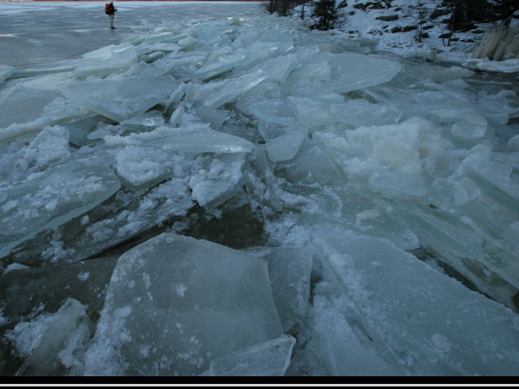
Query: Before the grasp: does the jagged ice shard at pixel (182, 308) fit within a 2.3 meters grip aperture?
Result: Yep
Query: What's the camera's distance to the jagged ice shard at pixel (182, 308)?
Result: Approximately 184.4 centimeters
